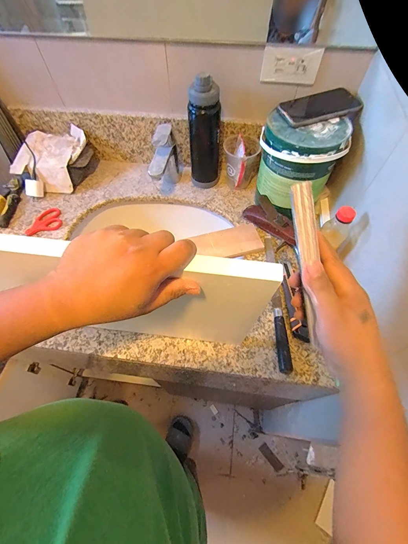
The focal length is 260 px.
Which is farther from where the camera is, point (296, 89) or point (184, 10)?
point (184, 10)

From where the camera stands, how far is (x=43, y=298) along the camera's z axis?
233mm

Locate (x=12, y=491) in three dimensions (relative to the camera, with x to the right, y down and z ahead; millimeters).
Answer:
(-140, 160, 190)

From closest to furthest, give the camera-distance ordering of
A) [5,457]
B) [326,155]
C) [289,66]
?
1. [5,457]
2. [326,155]
3. [289,66]

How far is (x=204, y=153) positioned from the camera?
0.693 meters

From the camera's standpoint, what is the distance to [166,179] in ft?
2.504

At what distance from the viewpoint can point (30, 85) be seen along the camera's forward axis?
708 millimetres

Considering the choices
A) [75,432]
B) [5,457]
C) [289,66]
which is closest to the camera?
[5,457]

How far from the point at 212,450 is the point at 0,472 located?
120.3cm

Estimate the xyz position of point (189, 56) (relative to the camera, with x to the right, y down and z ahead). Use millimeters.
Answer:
(-32, -487, 588)

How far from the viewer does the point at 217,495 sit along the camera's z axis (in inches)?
43.51

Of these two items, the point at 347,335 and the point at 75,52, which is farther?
the point at 75,52

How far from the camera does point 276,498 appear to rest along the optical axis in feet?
3.560

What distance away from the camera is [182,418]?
1.171 m

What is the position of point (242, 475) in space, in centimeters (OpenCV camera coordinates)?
(16.8, 88.9, 113.6)

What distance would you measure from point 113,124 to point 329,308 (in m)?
0.750

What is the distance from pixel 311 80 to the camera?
0.581 meters

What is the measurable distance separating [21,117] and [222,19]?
2.381 ft

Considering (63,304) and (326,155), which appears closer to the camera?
(63,304)

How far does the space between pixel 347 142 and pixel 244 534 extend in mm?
1411

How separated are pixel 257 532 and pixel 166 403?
0.607 metres

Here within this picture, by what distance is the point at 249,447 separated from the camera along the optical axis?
3.850 feet

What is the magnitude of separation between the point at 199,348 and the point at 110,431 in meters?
0.254
